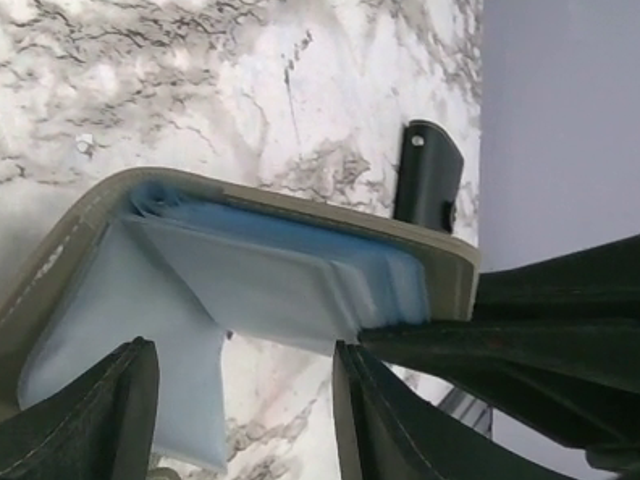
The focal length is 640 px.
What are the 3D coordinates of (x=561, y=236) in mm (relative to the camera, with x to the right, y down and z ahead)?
(245, -2, 664)

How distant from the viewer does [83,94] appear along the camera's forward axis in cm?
19.2

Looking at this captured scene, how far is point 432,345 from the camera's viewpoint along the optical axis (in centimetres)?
17.6

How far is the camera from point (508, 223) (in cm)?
68.5

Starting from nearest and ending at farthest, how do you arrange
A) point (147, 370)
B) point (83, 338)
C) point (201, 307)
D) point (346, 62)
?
point (147, 370) < point (83, 338) < point (201, 307) < point (346, 62)

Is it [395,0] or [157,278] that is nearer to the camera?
[157,278]

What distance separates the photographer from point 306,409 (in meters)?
0.335

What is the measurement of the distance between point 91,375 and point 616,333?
0.120 metres

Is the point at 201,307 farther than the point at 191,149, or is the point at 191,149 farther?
the point at 191,149

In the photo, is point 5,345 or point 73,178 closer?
point 5,345

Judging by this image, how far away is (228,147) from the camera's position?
0.865ft

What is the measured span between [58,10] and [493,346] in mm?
156

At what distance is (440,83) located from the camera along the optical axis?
53.0cm

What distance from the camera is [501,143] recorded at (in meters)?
0.678

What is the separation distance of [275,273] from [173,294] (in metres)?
0.045

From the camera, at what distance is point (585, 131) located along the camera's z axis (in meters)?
0.644

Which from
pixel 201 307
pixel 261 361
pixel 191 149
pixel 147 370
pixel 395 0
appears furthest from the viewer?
pixel 395 0

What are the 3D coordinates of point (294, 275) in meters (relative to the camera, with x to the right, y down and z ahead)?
(-0.006, 0.009, 0.159)

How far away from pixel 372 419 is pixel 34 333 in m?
0.099

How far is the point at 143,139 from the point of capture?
0.217 m

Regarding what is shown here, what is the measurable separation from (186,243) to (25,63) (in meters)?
0.070

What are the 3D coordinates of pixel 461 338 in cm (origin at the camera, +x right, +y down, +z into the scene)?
(3.8, 2.7, 17.2)

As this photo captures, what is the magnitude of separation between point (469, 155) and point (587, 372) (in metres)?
0.488
